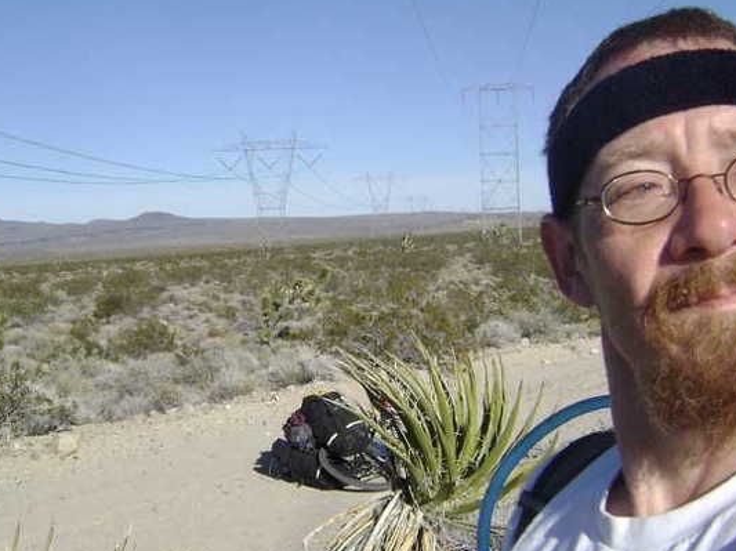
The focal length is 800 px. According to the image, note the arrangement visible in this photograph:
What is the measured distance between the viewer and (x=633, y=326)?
1305mm

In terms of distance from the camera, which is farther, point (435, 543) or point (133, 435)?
point (133, 435)

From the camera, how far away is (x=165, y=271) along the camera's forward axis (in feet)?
141

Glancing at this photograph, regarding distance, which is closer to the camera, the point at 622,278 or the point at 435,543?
the point at 622,278

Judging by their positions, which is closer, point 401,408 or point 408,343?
point 401,408

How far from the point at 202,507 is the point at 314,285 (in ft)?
32.6

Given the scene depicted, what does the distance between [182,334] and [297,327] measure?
528cm

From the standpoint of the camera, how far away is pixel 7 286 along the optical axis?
33017 mm

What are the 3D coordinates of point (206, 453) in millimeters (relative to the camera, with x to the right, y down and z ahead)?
(-1804, 2001, 9060)

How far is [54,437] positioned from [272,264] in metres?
33.3

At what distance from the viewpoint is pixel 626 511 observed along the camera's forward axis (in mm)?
1319

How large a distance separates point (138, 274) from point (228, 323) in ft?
64.0

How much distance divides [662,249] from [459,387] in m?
2.47

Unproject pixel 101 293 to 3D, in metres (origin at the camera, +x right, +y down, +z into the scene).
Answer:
(-10.13, 0.69, 31.13)

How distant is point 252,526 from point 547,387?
15.7 feet

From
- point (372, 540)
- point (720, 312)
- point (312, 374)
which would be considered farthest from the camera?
point (312, 374)

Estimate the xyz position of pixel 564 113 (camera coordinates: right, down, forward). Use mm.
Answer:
(391, -321, 1567)

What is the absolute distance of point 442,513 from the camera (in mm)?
3513

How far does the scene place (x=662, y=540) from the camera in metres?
1.10

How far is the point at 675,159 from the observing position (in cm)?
131

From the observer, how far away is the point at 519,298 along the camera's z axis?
59.0 ft

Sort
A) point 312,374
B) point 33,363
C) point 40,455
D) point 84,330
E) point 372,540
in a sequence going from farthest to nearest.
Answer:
point 84,330 → point 33,363 → point 312,374 → point 40,455 → point 372,540

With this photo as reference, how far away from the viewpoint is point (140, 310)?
25.8 m
